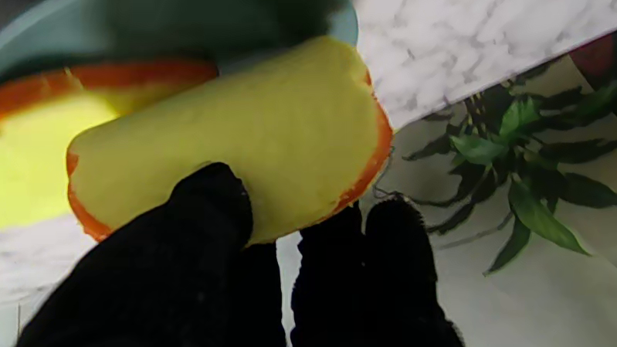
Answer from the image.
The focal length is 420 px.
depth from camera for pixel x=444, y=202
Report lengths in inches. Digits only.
28.0
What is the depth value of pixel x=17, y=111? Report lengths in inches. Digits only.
5.1
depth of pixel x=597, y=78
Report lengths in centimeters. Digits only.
69.4
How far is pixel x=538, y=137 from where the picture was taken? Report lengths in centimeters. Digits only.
69.3
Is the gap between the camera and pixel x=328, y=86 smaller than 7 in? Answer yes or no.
yes
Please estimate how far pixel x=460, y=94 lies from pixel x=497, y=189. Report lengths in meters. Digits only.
0.296
